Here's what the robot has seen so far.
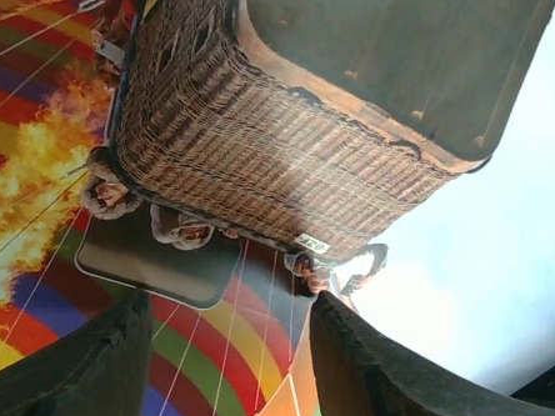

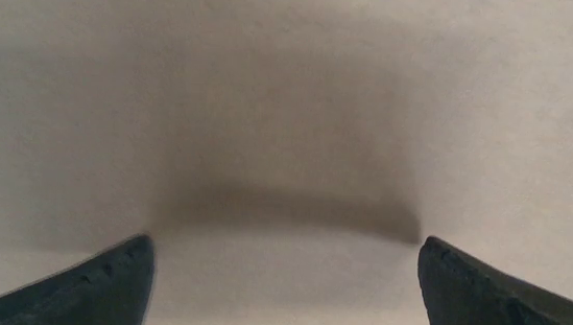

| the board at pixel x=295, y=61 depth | 124 mm |
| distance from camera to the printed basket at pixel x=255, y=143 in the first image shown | 110 mm |
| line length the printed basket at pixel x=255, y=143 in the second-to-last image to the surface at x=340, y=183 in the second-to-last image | 22 mm |
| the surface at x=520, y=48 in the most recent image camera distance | 124 mm |
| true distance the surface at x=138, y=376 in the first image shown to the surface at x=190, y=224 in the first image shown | 39 mm |
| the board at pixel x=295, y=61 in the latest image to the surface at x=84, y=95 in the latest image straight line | 59 mm |
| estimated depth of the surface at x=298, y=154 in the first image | 113 mm |
